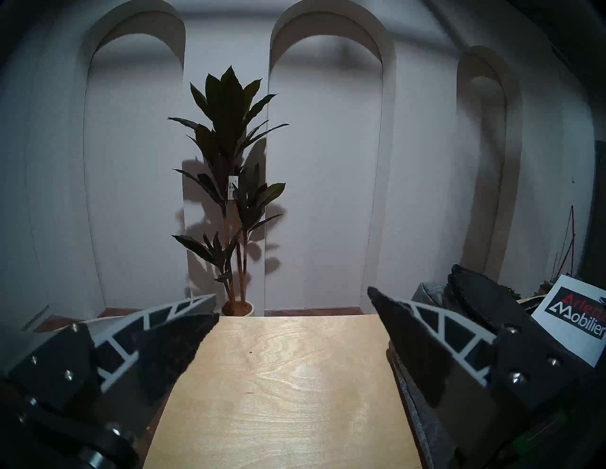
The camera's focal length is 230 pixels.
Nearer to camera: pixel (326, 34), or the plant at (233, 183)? plant at (233, 183)
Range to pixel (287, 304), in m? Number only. 1.84
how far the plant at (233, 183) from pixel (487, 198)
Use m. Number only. 2.13
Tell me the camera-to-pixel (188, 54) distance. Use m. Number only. 1.14
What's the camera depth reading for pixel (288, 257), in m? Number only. 1.74
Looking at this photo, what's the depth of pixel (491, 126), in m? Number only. 1.69
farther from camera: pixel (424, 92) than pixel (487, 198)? no
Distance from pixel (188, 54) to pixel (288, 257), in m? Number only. 1.45
